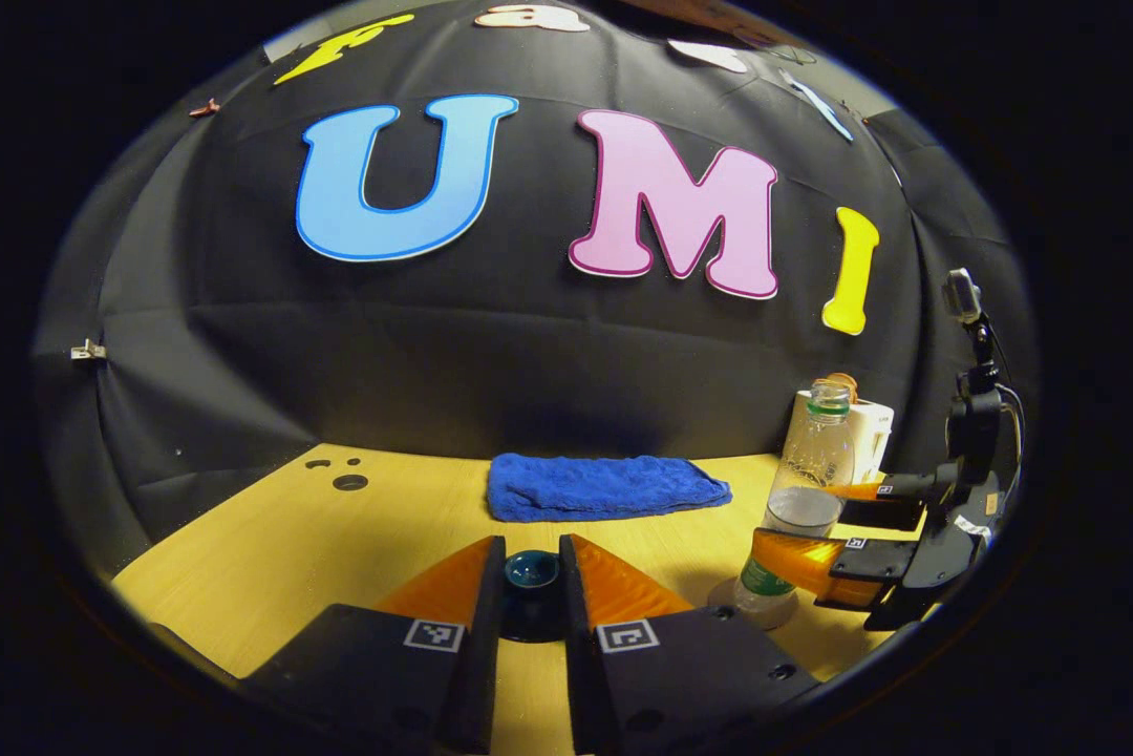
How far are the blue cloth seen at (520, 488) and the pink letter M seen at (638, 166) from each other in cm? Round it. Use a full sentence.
The distance from the blue cloth seen at (520, 488) to the pink letter M seen at (638, 166) is 52 centimetres.
